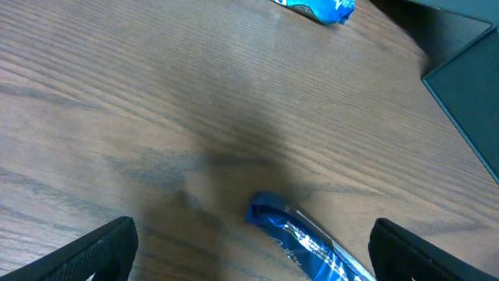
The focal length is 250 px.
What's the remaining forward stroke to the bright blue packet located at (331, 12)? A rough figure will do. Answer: ~24 centimeters
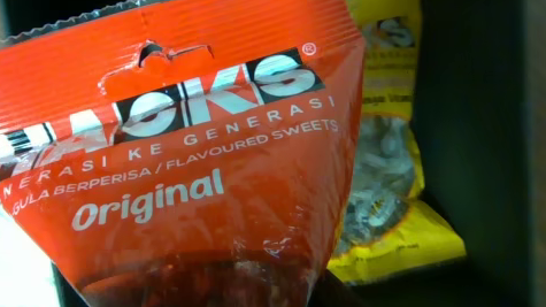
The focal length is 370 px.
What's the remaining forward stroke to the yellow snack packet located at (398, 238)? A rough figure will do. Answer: ~9 centimeters
